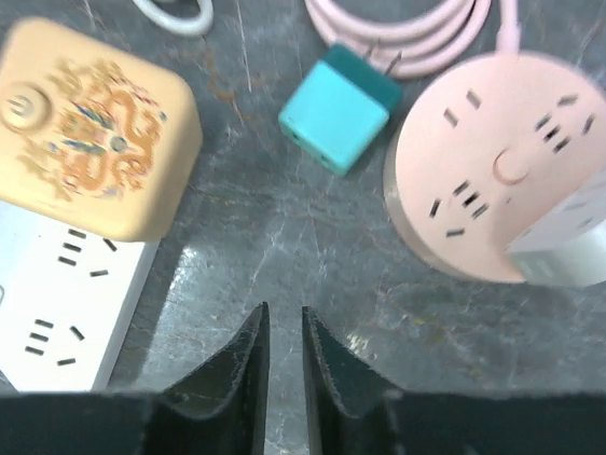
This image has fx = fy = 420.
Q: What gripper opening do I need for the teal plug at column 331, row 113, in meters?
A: I'd say 0.04 meters.
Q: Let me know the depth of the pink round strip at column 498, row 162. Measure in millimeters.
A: Close to 180 millimeters.
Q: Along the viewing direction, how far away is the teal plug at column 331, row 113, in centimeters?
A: Approximately 19 centimeters.
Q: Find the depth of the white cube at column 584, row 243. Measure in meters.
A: It's roughly 0.13 meters from the lens.
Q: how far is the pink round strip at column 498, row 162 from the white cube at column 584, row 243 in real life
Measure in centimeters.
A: Estimated: 6 centimeters.
